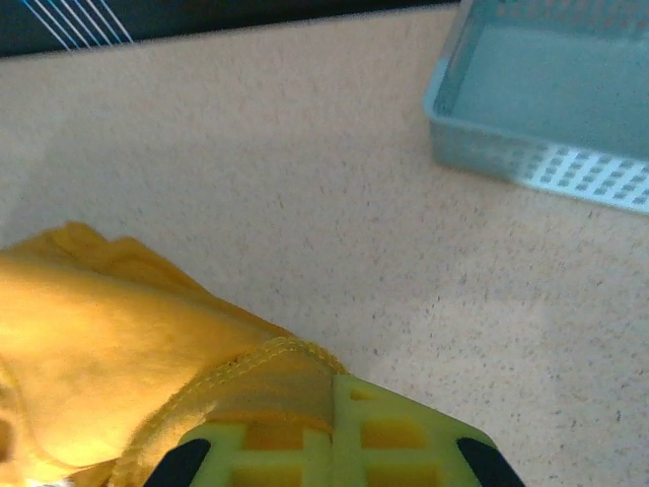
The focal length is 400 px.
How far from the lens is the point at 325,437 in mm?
64

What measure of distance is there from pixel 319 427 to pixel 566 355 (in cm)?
32.9

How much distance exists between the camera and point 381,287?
373mm

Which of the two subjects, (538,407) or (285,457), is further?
(538,407)

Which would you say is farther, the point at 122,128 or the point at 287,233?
the point at 122,128

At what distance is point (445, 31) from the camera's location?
46.2 cm

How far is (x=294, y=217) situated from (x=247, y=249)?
5.9cm

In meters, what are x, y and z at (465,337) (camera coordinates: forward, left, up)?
(0.343, -0.121, -0.078)

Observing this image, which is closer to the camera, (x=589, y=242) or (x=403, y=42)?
(x=589, y=242)

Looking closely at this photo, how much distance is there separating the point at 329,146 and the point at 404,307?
195 millimetres

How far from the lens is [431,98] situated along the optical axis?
1.101 feet

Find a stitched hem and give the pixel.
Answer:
(266, 353)

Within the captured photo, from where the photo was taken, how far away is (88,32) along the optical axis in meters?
0.569

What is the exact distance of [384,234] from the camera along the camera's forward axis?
390mm

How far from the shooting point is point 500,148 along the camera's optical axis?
334mm

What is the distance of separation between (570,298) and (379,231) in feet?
0.578

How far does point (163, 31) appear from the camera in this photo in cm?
55.8

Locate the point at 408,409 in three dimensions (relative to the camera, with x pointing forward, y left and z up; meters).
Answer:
(0.072, -0.015, -0.029)
